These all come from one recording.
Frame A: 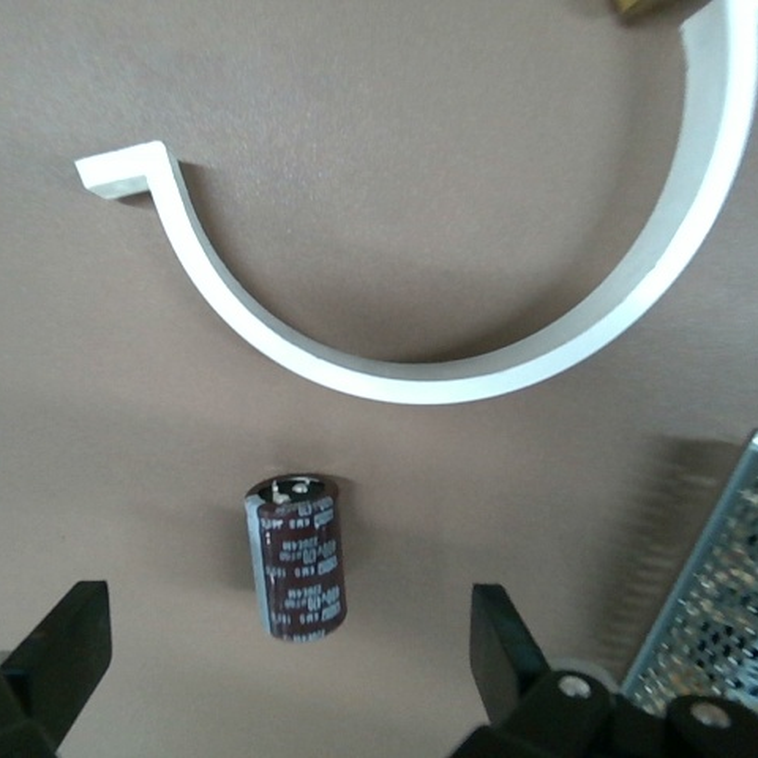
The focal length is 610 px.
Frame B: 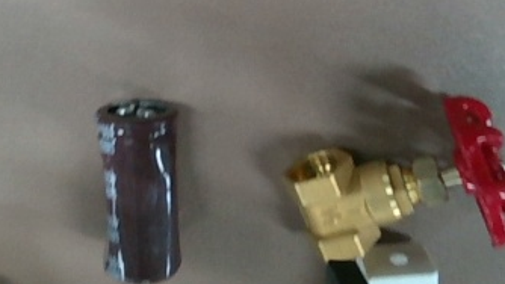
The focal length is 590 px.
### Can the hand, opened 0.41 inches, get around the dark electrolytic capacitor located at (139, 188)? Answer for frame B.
No

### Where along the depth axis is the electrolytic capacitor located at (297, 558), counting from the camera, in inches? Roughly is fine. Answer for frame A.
Roughly 7 inches from the viewpoint.

